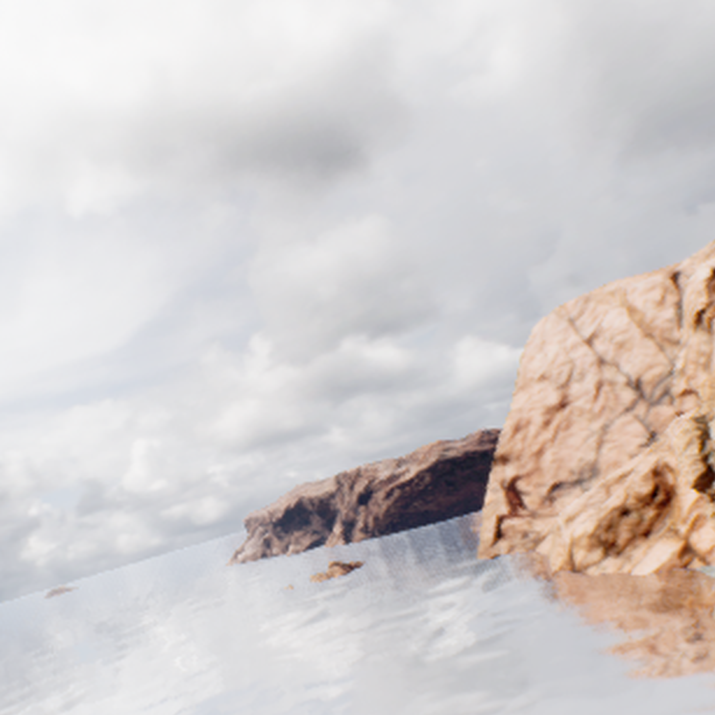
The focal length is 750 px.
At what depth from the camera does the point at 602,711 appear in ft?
118

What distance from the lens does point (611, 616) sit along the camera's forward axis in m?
52.2

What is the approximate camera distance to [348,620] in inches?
2911

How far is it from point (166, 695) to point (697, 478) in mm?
44633

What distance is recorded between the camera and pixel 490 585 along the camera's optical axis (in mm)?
73345

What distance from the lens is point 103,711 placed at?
2386 inches

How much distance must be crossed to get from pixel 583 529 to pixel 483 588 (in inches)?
424

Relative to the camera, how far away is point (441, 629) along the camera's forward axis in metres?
60.2

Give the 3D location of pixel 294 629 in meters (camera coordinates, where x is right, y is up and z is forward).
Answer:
(-6.96, -29.28, 76.30)

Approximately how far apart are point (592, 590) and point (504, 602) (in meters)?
7.38

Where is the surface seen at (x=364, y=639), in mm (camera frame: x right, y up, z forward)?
(281, -24858, 63549)

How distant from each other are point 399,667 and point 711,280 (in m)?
46.7

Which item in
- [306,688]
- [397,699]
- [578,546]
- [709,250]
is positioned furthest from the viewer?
[709,250]

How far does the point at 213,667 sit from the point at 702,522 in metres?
43.4

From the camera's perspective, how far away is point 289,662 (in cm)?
6167

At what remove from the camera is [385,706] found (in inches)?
1729

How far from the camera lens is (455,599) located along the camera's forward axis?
233 feet

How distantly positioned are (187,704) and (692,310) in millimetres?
57647

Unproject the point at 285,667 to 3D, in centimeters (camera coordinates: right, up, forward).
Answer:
(-630, -2652, 6038)

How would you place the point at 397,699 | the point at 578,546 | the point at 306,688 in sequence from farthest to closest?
the point at 578,546 → the point at 306,688 → the point at 397,699

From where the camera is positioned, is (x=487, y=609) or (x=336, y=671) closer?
(x=336, y=671)
